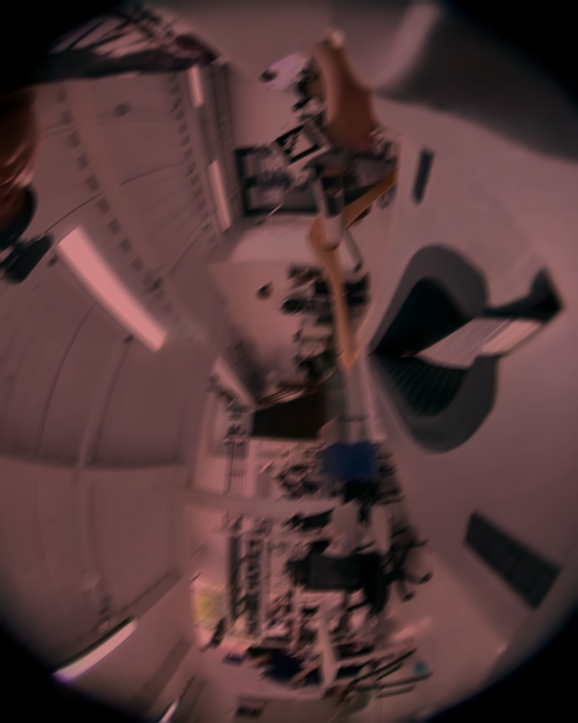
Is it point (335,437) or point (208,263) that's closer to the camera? The nearer one is point (335,437).
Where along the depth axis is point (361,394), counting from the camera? Close to 2.49 metres.
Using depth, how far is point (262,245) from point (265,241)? Looks like 0.19 metres.
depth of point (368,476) Somewhere near 1.34 metres.
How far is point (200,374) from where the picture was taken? It's about 2.66 metres away.
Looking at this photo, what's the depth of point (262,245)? Close to 2.88 metres.
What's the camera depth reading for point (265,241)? Point (265,241) sits about 2.96 metres away.
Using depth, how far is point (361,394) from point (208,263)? ~3.44 metres
